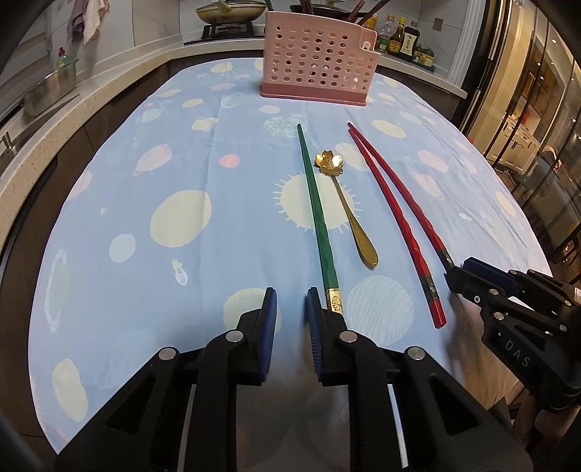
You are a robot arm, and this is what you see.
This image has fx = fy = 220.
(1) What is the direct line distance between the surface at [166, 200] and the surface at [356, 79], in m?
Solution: approximately 0.335 meters
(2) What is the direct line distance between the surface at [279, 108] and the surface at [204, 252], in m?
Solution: approximately 0.232 meters
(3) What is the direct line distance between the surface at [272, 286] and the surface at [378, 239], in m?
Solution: approximately 0.086 meters
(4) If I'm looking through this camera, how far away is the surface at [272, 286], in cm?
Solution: approximately 13.0 centimeters
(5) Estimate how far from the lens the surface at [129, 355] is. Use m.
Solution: approximately 0.091 meters
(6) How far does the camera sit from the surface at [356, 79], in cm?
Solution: approximately 29.1 centimeters
